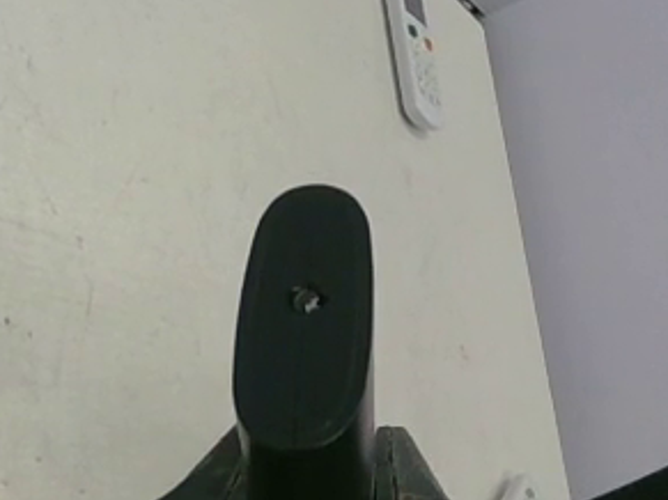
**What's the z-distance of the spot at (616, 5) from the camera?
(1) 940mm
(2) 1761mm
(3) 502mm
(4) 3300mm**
(1)

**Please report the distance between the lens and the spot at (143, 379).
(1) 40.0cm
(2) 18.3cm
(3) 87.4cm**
(1)

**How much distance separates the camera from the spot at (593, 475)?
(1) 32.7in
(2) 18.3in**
(1)

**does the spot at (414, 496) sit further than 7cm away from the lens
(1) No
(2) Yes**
(2)

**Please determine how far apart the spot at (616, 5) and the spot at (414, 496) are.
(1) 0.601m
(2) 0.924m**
(2)

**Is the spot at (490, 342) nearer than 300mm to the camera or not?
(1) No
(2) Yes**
(1)

